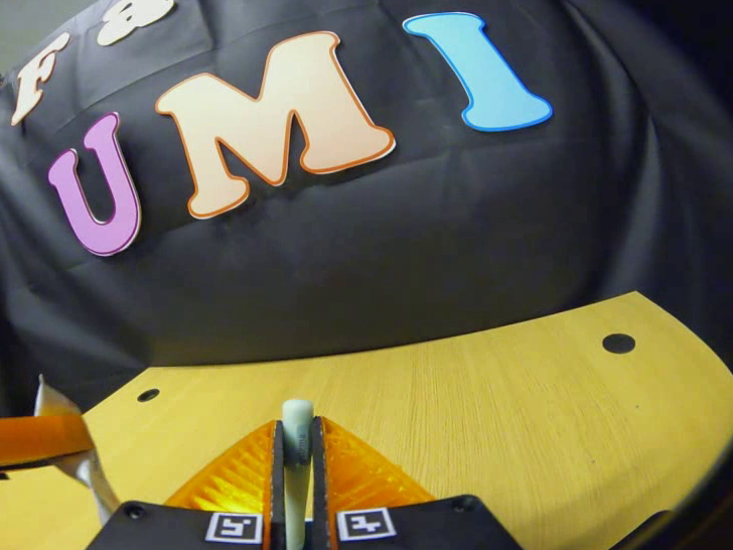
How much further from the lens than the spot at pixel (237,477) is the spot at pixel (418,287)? 441mm
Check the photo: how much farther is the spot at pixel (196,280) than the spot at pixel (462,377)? 147mm
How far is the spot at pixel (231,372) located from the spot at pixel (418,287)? 395mm
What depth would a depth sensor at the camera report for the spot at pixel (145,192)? 496mm
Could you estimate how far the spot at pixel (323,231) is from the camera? 507mm
